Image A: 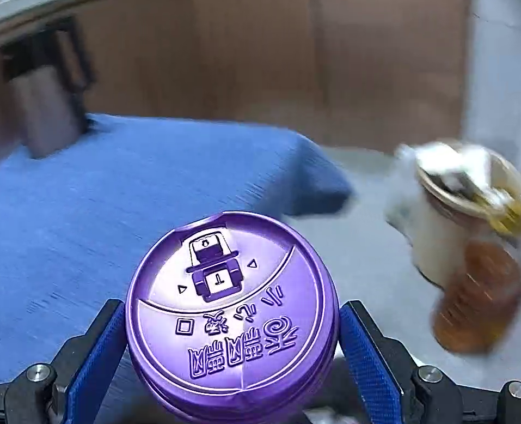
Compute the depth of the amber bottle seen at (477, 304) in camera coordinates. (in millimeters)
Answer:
Close to 504 mm.
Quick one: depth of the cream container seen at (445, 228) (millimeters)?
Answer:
That's 630 mm.
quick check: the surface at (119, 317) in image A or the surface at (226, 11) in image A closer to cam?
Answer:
The surface at (119, 317) in image A.
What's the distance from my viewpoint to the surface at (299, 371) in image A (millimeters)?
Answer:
The camera is 92 mm from the surface at (299, 371) in image A.
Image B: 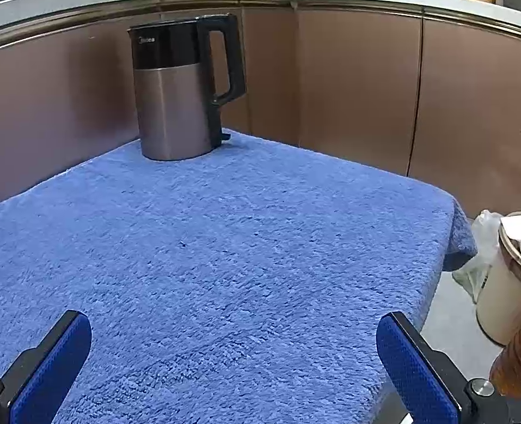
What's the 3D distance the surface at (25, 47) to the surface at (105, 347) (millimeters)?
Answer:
Straight line: 507 mm.
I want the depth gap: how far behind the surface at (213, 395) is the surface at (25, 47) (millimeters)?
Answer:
Roughly 209 mm farther from the camera.
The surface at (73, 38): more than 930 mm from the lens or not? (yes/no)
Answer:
No
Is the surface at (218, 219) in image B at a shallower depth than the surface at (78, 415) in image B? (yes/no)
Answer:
No
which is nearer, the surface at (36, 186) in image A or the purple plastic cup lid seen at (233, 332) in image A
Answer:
The purple plastic cup lid seen at (233, 332) in image A, by the look of it.
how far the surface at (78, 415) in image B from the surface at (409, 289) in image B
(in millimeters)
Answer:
Looks like 297 mm.
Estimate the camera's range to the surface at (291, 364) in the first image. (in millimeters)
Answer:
Close to 94 mm.
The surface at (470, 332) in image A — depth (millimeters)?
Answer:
Somewhere near 547 mm.
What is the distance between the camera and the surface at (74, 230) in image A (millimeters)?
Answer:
333 mm.
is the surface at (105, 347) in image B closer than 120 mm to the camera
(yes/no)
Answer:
No
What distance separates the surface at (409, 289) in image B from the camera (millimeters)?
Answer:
Close to 286 mm.
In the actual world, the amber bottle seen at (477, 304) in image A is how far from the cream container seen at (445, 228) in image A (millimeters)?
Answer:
That's roughly 183 mm.
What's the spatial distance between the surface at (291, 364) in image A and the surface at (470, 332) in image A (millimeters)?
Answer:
I get 644 mm.
